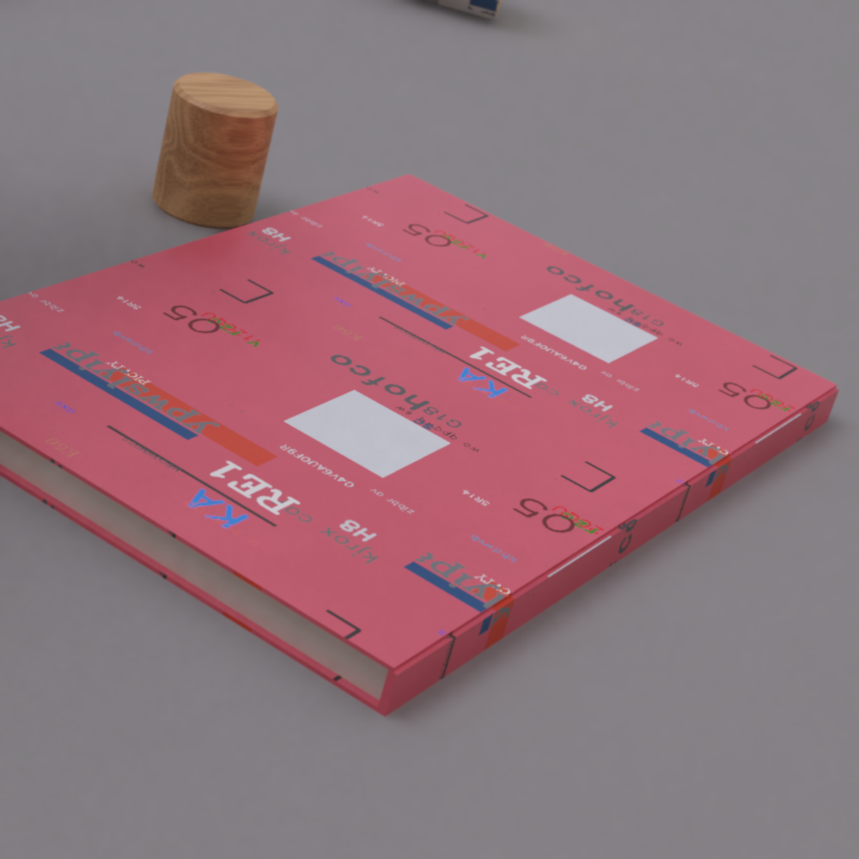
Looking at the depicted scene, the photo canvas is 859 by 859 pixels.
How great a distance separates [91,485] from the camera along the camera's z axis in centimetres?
41.2

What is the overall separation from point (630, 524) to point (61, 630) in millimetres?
131

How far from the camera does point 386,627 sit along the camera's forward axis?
392 mm

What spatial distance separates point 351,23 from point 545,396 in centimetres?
28.6

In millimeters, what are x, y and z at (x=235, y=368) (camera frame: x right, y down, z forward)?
(-43, -14, 468)

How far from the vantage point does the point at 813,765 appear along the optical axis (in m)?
0.406

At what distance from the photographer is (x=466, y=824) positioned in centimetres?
36.4

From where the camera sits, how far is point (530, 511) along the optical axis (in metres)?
0.444

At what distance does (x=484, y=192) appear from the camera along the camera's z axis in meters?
0.629

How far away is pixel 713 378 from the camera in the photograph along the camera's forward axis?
52.6cm

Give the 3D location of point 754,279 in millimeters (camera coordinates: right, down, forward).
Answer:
(96, -44, 622)

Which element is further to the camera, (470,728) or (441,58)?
(441,58)

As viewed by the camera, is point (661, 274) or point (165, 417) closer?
point (165, 417)

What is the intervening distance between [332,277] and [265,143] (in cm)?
5.1

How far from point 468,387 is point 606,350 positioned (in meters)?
0.052

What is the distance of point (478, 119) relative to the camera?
2.247 feet

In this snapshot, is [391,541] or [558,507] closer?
[391,541]
